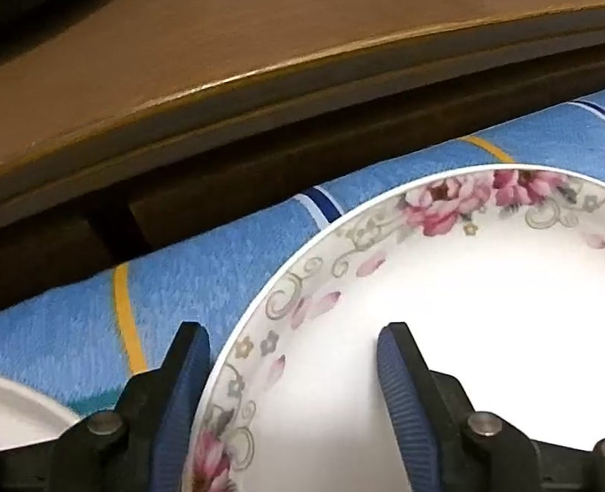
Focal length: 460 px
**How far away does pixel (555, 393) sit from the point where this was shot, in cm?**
It's roughly 12.9 cm from the lens.

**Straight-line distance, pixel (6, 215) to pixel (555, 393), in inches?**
Best guess: 8.0 in.

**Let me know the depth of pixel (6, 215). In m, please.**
Around 0.149 m.

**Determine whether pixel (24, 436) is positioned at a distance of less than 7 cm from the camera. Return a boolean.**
False

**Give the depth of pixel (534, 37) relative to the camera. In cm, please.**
Roughly 18.2 cm.

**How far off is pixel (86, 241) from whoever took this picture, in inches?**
The camera is 7.2 in from pixel (86, 241).

